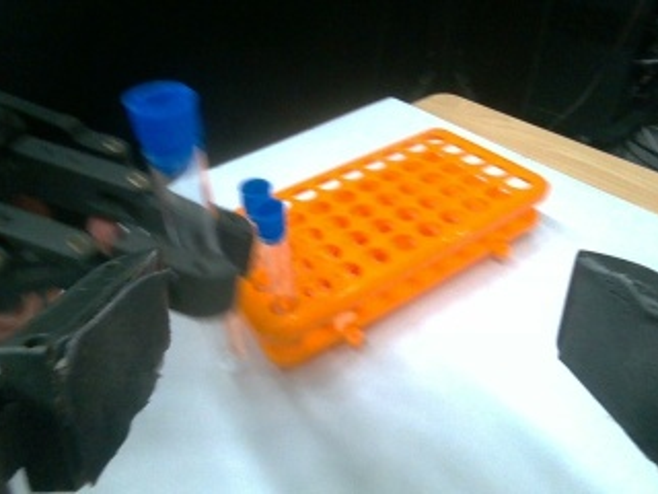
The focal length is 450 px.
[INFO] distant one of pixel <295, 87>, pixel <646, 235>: Pixel <295, 87>
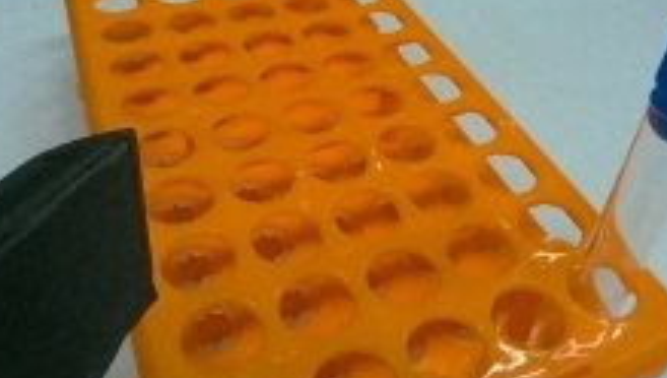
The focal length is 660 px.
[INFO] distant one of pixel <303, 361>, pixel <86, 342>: Pixel <303, 361>
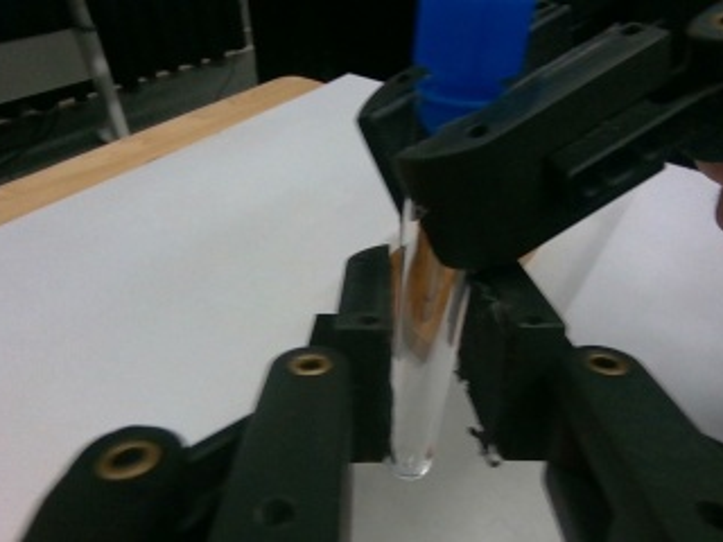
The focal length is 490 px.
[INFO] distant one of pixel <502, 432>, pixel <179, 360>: Pixel <179, 360>
